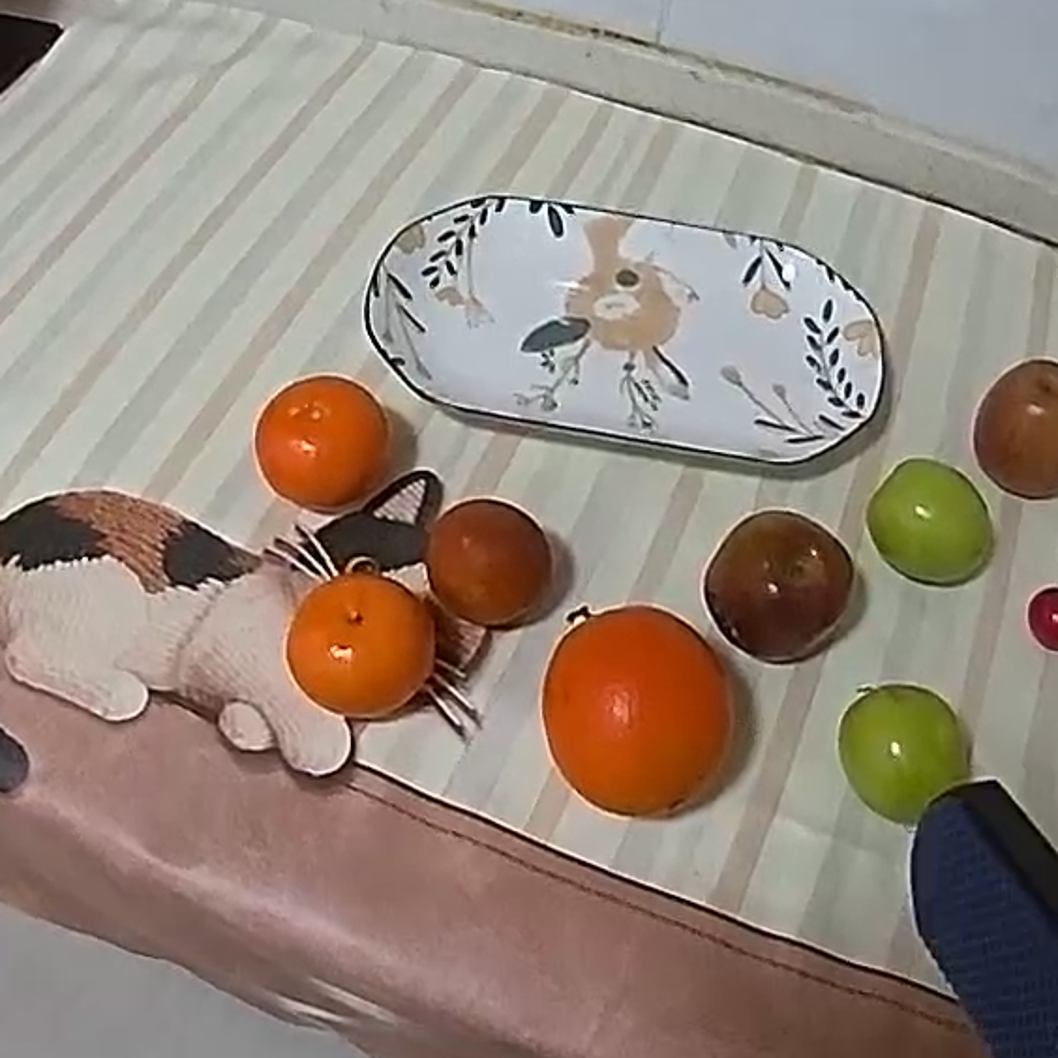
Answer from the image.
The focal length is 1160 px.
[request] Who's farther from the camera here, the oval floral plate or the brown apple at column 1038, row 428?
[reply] oval floral plate
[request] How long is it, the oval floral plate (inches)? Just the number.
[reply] 11.0
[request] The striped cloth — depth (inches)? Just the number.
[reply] 26.9
